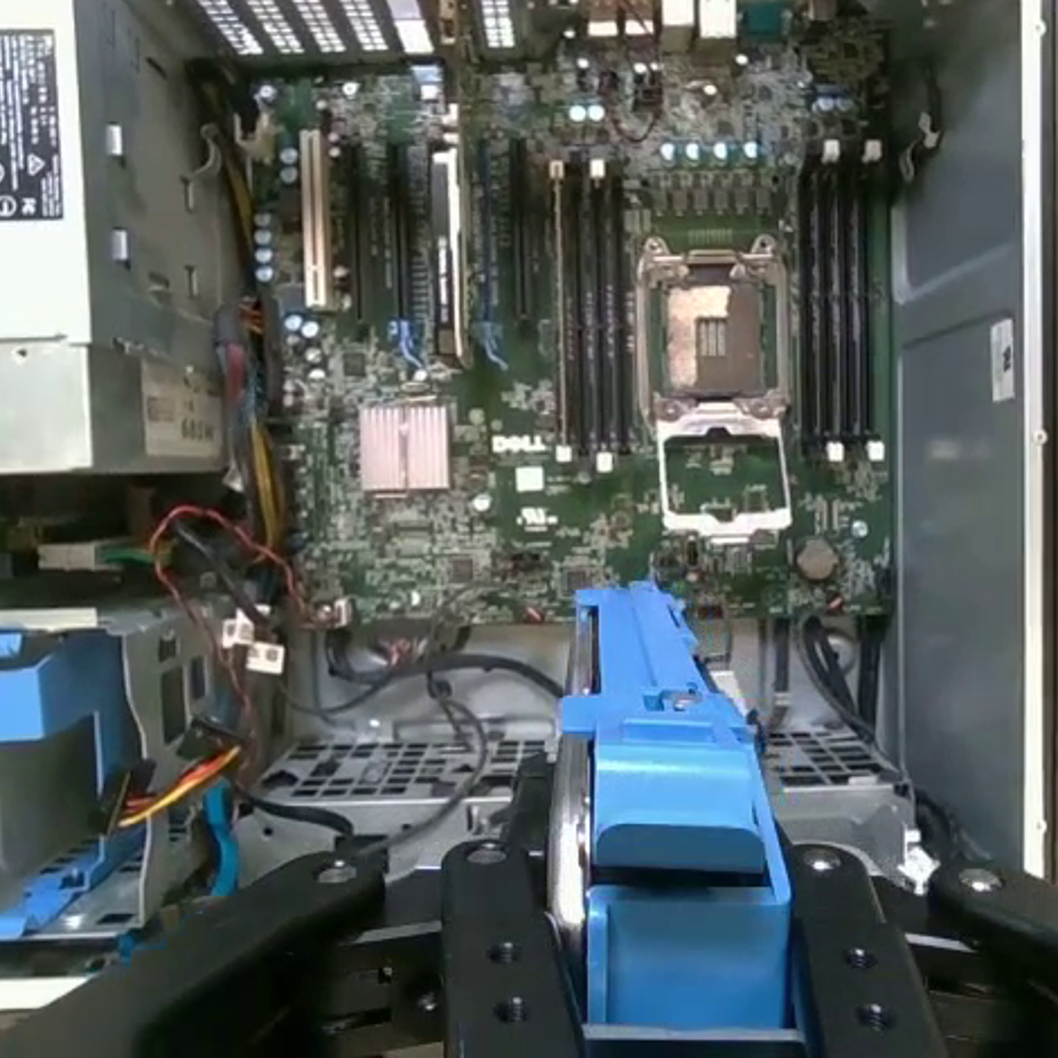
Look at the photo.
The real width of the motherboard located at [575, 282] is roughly 31.3 cm.
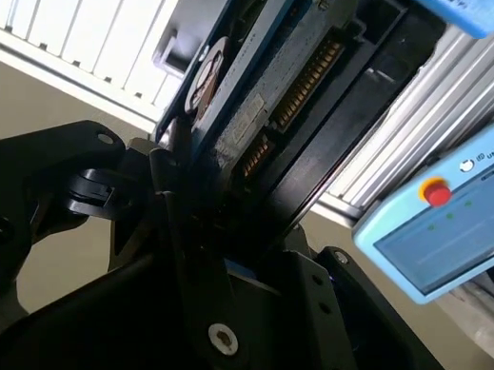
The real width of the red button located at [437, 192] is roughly 2.9 cm.
